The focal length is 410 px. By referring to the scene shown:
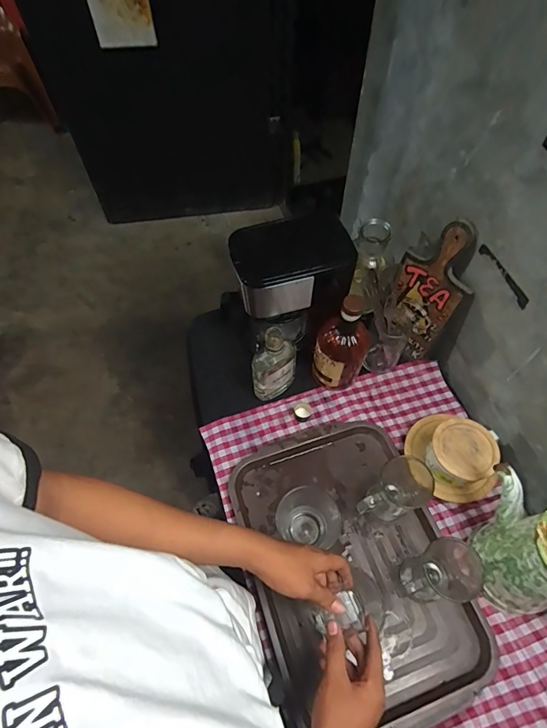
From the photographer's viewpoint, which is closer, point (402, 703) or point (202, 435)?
point (402, 703)

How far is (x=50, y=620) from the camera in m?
0.203

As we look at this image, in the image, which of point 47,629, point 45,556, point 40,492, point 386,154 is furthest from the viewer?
point 386,154

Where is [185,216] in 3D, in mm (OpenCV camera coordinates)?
(-497, -834, 2344)

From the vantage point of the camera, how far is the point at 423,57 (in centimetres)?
72.2

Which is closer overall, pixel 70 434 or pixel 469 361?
pixel 469 361

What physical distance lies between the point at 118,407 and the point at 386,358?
1.156 meters

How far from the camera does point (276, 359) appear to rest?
734mm

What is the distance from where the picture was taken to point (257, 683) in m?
0.358

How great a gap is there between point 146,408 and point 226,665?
1.349 meters

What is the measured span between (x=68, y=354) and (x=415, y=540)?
157.8 cm

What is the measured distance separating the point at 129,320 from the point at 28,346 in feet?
1.394

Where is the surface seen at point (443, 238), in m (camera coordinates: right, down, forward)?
(0.294, -0.218, 0.717)

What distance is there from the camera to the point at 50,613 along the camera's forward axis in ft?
0.676

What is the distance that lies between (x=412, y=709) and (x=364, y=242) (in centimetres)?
77.5

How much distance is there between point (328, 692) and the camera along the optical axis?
439mm

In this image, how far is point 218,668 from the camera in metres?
0.318

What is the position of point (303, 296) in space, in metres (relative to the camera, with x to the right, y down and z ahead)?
(0.051, -0.116, 0.709)

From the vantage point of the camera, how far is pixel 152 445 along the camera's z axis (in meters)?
1.547

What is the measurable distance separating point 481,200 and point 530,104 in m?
0.139

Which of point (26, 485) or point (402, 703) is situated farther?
point (402, 703)

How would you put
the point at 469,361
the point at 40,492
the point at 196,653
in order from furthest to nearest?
the point at 469,361, the point at 40,492, the point at 196,653

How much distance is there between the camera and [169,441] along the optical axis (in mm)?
1538
